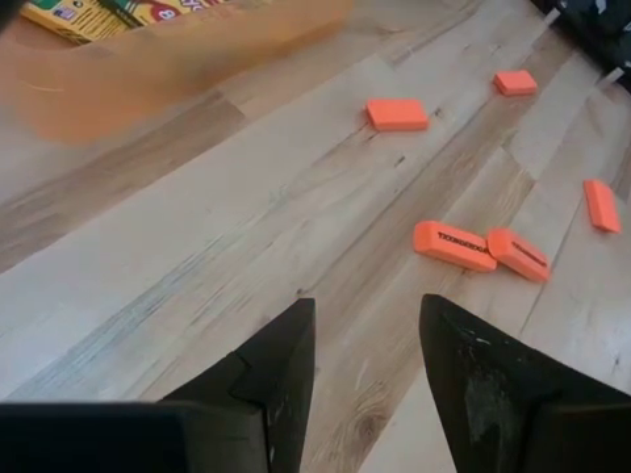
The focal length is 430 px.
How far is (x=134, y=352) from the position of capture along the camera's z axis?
0.619 ft

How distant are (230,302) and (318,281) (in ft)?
0.165

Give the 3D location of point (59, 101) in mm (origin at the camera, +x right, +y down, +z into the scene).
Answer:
(-135, -71, 230)

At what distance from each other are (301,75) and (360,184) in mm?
95

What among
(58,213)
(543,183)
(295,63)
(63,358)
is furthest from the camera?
(543,183)

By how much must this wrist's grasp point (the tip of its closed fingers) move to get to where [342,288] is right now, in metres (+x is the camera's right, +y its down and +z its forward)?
(0.000, 0.009, 0.132)

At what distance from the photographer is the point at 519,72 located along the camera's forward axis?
41.3 cm

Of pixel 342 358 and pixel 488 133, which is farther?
pixel 488 133

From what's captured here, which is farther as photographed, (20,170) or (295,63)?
(295,63)

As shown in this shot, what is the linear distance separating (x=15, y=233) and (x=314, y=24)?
0.238 meters

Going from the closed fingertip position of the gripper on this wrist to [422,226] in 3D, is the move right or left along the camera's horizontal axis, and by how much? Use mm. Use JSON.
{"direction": "right", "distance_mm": 55}

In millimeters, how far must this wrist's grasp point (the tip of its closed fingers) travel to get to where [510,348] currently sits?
40

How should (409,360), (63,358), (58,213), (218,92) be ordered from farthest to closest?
(218,92), (409,360), (58,213), (63,358)

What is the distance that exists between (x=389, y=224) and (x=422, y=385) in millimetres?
101

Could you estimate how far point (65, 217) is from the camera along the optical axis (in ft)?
0.672

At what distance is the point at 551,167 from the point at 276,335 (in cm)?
37.8

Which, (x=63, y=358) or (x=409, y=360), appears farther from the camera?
(x=409, y=360)

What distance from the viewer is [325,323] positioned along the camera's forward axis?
0.227 metres

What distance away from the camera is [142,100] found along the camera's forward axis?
0.245 m

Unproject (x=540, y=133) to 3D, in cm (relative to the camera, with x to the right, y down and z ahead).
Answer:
(21.4, -9.8, 39.5)

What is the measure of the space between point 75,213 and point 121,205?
0.067ft

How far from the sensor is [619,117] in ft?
1.562

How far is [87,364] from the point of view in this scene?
0.593 ft

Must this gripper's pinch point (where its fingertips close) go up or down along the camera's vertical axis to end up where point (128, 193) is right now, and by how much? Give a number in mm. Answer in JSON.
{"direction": "up", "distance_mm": 42}

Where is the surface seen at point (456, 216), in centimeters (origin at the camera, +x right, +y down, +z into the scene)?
(10.2, -1.5, 30.2)

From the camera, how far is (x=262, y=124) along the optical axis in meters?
0.275

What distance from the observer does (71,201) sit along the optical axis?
0.687 feet
